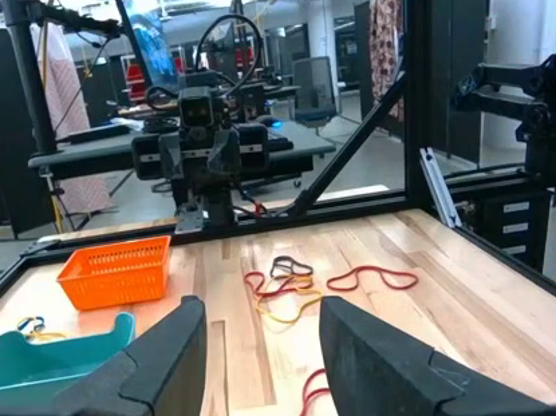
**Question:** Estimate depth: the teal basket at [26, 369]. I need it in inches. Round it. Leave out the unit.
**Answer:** 18

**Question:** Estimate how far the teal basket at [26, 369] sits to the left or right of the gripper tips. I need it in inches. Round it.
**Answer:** left 9

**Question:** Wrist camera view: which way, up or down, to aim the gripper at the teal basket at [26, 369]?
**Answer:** down

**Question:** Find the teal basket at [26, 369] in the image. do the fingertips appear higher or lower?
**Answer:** higher

